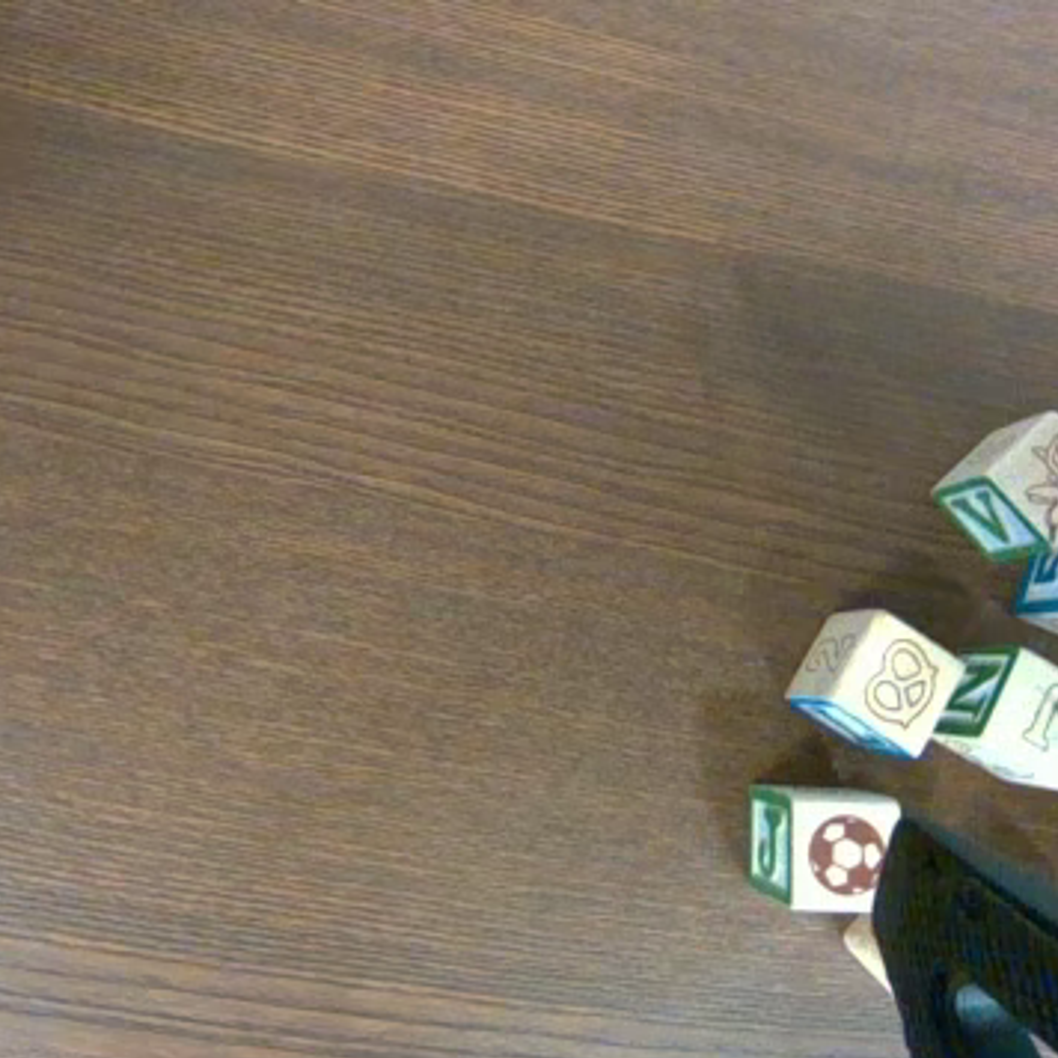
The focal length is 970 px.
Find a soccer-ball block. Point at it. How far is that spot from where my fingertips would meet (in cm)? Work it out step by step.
Where the fingertips would meet: at (403, 879), depth: about 9.5 cm
Soccer-ball block: at (815, 827), depth: about 26.0 cm
Forward = object depth - fingertip depth = 26.0 - 9.5 = 16.5 cm
Right of the fingertips: about 11.0 cm
Down from the fingertips: about 4.5 cm
Straight-line distance = sqrt(forward^2 + right^2 + down^2) = sqrt(16.5^2 + 11.0^2 + 4.5^2) = 20.3 cm
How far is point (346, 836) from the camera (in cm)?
28.2
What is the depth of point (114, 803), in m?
0.280
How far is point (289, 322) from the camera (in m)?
0.304
